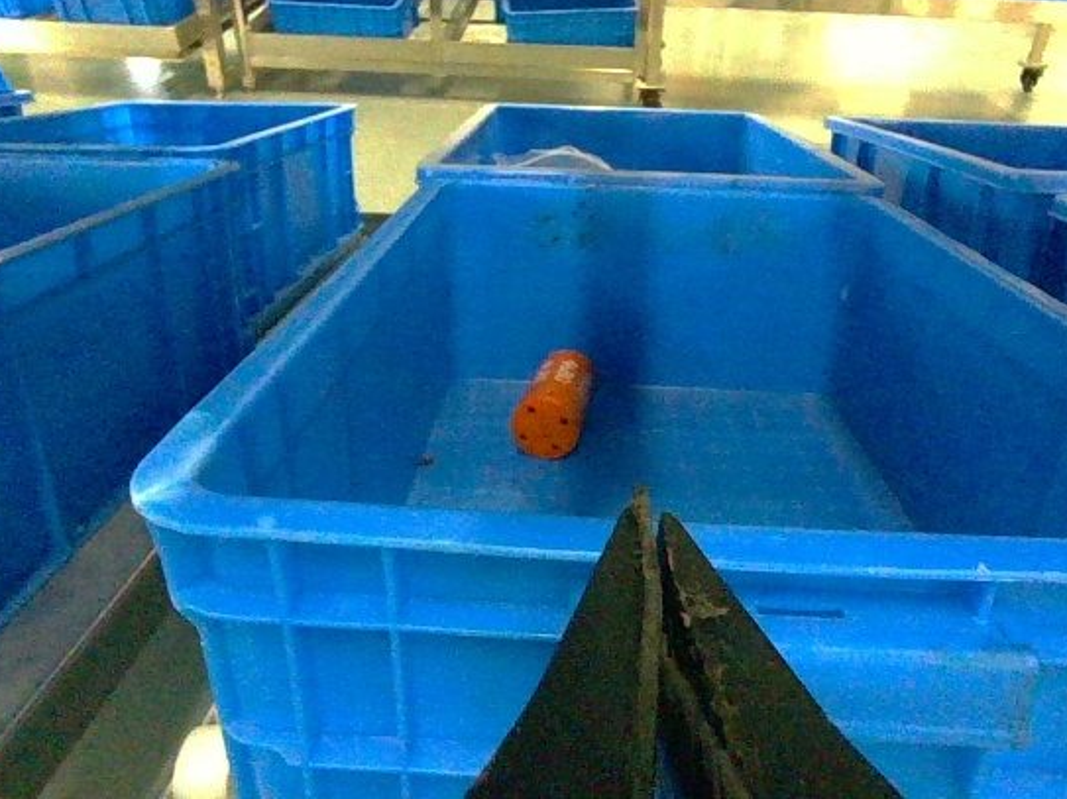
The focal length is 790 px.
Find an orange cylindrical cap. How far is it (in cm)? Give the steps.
Pixel: (555, 401)
Endpoints: (524, 397), (585, 411)
Size in the image = √((585 − 524)² + (411 − 397)²) = 63 px
Actual size ≈ 4.1 cm
Distance from the camera = focal length × actual size ÷ size in the image = 790 × 4.1 ÷ 63 = 51.4 cm
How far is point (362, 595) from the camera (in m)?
0.185
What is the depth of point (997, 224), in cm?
61.4
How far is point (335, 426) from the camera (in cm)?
31.4
